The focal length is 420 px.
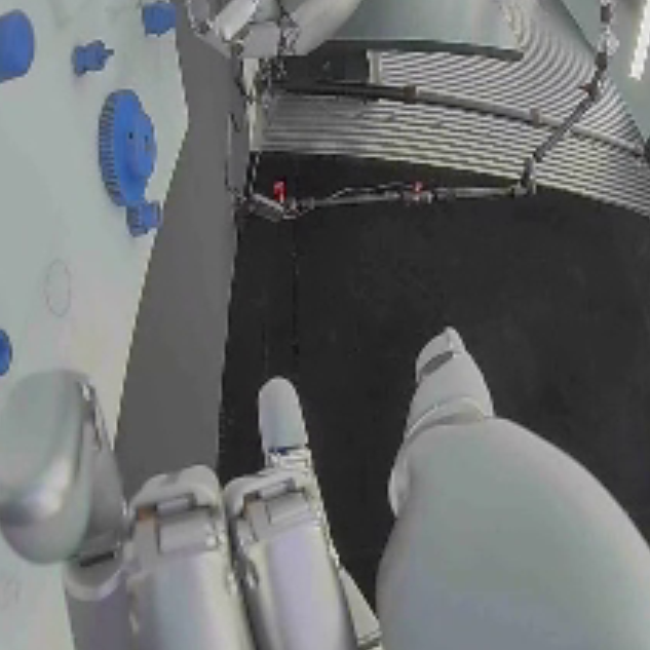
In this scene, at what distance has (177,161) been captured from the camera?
41.2cm

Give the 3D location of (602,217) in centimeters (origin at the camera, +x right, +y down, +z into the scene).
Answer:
(99.8, -36.4, 131.0)

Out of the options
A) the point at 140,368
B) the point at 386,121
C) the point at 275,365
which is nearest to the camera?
the point at 140,368

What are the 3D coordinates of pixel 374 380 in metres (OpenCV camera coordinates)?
(0.115, 0.105, 0.977)

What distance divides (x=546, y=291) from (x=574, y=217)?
1.119 feet

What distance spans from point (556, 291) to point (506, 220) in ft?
0.782

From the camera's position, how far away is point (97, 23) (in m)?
0.227

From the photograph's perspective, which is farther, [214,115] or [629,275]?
[629,275]

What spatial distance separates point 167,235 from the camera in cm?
39.5

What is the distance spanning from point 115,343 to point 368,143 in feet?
3.553

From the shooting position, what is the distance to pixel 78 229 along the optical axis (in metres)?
0.228

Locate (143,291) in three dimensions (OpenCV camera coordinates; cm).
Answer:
(-15.0, -2.6, 33.4)

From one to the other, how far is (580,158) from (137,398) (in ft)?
5.696

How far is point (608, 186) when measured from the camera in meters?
1.412

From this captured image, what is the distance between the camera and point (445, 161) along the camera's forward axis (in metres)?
1.225

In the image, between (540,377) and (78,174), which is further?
(540,377)

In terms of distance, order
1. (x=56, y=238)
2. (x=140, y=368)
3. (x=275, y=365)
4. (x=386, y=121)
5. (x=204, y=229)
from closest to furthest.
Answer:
(x=56, y=238), (x=140, y=368), (x=204, y=229), (x=275, y=365), (x=386, y=121)

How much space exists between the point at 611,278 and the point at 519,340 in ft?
1.592

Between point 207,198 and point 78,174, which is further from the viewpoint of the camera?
point 207,198

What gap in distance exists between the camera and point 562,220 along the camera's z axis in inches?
49.76

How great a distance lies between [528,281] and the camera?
3.733 feet

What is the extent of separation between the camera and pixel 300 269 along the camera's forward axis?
1084 mm

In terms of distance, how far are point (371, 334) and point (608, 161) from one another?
1.310m
